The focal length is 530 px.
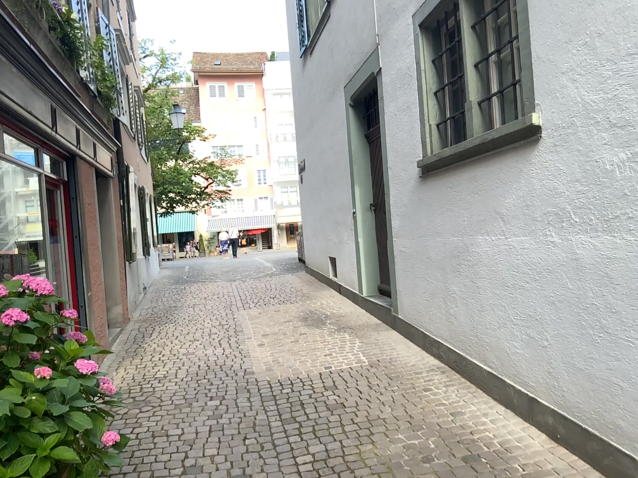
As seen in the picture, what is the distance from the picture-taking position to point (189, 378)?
4.92m

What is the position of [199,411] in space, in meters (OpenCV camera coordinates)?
(-0.88, 1.32, 4.10)

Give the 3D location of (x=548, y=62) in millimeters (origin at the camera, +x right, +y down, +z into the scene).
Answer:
(1307, -987, 2963)

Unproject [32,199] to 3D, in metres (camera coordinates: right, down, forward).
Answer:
(-2.25, -0.32, 4.26)

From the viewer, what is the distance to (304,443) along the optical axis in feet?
11.2

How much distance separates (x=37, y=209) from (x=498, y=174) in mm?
3586

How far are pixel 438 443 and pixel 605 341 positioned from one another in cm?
116

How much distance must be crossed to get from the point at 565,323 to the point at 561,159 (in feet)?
3.00

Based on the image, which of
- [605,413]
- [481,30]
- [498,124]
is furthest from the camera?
[481,30]

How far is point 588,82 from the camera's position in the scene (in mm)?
2654

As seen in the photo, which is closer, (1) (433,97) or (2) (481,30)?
(2) (481,30)

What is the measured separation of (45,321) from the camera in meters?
2.43

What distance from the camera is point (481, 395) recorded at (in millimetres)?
3943

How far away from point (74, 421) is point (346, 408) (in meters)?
2.19

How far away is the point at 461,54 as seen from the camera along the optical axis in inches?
169

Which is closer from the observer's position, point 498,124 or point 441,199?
point 498,124

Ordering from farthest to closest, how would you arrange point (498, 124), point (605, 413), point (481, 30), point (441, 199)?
point (441, 199)
point (481, 30)
point (498, 124)
point (605, 413)

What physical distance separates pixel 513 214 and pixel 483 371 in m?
1.28

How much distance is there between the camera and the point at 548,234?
3.08 metres

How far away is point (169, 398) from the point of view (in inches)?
173

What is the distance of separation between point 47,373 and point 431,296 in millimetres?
3565

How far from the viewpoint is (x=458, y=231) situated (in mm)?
4277
